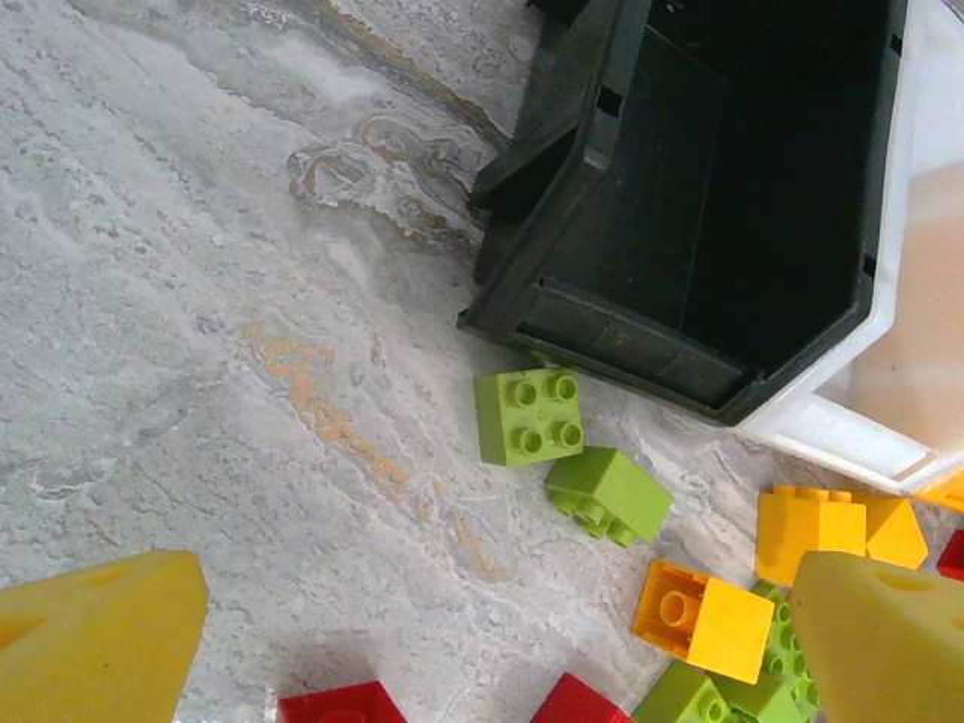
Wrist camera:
To fit around the lime green lego @ (527, 410), the fingers should spread 36 mm.
Checking the small red square plastic brick @ (339, 701) against the white container @ (898, 395), the one with less depth is the small red square plastic brick.
The black container @ (684, 196) has a depth from the camera of 263 mm.
The lime green lego @ (527, 410) sits 203 mm from the camera.
